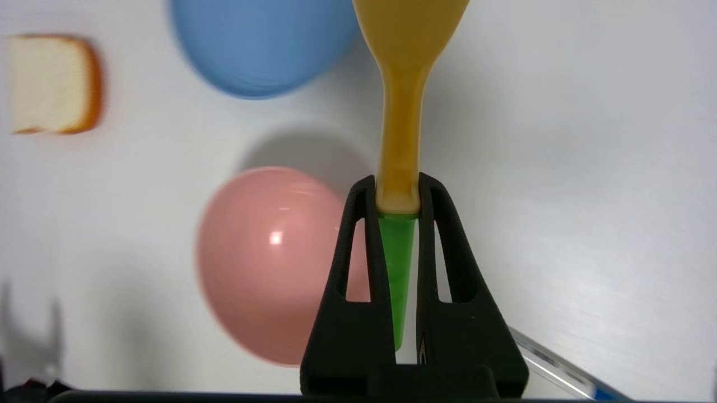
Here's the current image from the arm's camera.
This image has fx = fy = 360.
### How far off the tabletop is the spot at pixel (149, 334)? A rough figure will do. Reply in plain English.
Relative to the tabletop, the height of the spot at pixel (149, 334) is 0 inches.

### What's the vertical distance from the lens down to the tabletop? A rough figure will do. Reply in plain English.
The camera is 12 inches above the tabletop.

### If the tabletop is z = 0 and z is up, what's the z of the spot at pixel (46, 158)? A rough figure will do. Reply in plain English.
The spot at pixel (46, 158) is 0 inches above the tabletop.

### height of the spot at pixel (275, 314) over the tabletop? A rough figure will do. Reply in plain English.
The spot at pixel (275, 314) is 1 inch above the tabletop.

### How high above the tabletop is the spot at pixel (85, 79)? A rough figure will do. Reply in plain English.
The spot at pixel (85, 79) is 1 inch above the tabletop.

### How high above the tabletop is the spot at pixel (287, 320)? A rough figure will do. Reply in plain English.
Measured up from the tabletop, the spot at pixel (287, 320) is at 1 inch.

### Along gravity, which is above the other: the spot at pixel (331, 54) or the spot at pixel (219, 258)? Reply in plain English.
The one that's higher is the spot at pixel (219, 258).

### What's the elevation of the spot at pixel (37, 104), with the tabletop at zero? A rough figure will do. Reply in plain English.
Relative to the tabletop, the height of the spot at pixel (37, 104) is 1 inch.

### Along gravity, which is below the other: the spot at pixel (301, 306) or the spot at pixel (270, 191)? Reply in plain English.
Of the spot at pixel (301, 306) and the spot at pixel (270, 191), the spot at pixel (301, 306) is lower.

